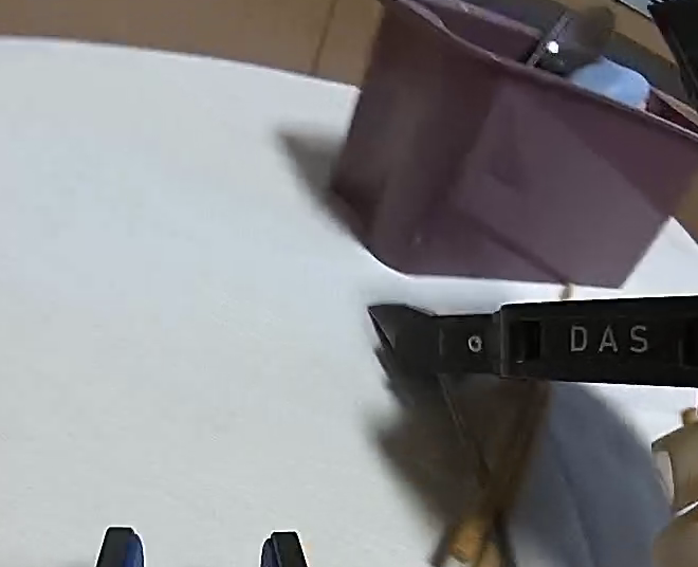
which one closer to camera, the surface at column 584, row 93 or the surface at column 444, row 458?
the surface at column 444, row 458
Is it the surface at column 256, row 30 or the surface at column 265, row 253 that's farther from the camera?
the surface at column 256, row 30
Is the surface at column 136, row 410 more than 30 centimetres from where the picture was taken? Write 1 for yes and 0 for no.
0
Of the two, the surface at column 255, row 107 and the surface at column 39, row 204, which one is farther back?
the surface at column 255, row 107
Can you measure the surface at column 584, row 93 to the surface at column 39, row 204?
approx. 22.7 centimetres
